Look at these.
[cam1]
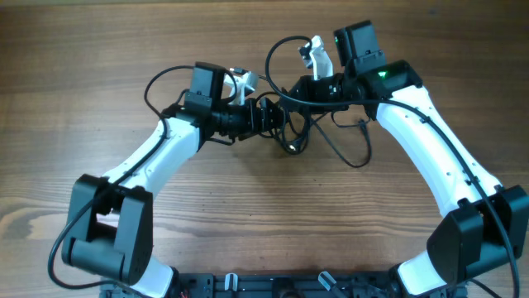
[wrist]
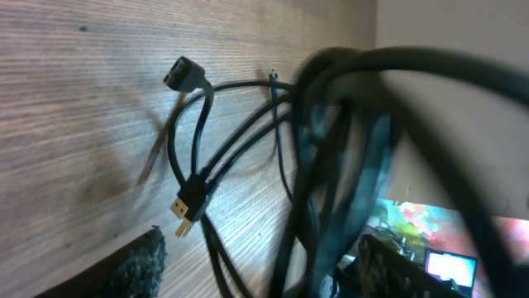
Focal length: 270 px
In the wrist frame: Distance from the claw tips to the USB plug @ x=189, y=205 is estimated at 0.09 meters.
